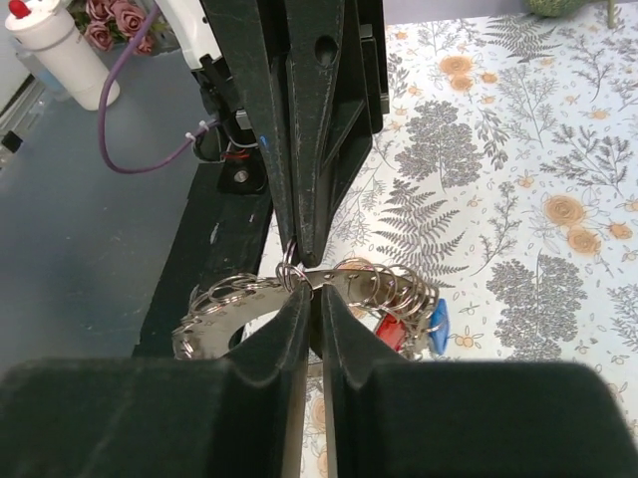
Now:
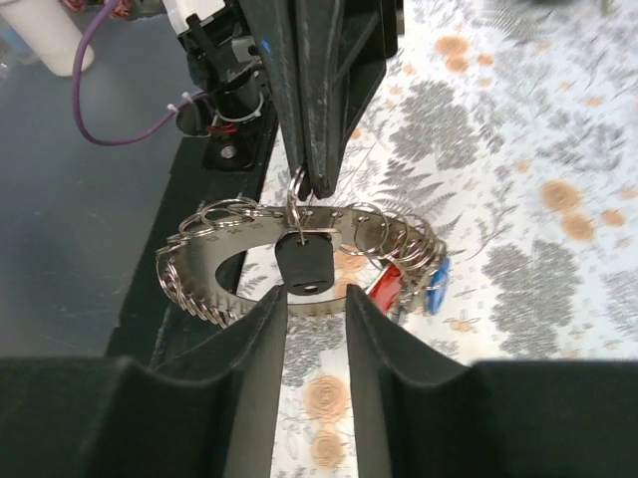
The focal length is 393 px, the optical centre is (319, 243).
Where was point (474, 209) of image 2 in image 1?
[478, 225]
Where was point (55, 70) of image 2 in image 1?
[85, 105]
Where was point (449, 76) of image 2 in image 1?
[453, 95]
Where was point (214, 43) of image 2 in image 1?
[224, 78]
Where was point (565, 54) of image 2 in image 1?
[570, 68]
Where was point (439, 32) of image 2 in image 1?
[443, 52]
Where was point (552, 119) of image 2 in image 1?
[557, 134]
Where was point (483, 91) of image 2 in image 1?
[487, 108]
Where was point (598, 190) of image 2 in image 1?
[605, 203]
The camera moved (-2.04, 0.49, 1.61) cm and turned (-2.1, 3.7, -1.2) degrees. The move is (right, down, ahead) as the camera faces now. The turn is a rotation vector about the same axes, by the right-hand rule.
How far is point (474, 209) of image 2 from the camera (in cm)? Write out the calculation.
Same point in image 1: (478, 225)
Lens distortion: small
With the camera's turn undone = (478, 225) rotated by (2.1, -3.7, 1.2) degrees = (450, 214)
Parallax in x = 450 - 474 = -24 px
Pixels from centre = 450 - 319 = 131 px
Depth = (focal length · move right - pixels from centre · move ahead) / parallax = (393 · (-2.04) - 131 · 1.61) / (-24) = (-801.72 - 210.91) / (-24) = -1012.63 / (-24) = 42.2 cm
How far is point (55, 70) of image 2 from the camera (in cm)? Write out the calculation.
Same point in image 1: (85, 105)
Lens distortion: small
With the camera's turn undone = (85, 105) rotated by (2.1, -3.7, 1.2) degrees = (49, 77)
Parallax in y = 77 - 70 = 7 px, too small to triangulate
Estimated depth ≈ 63.4 cm
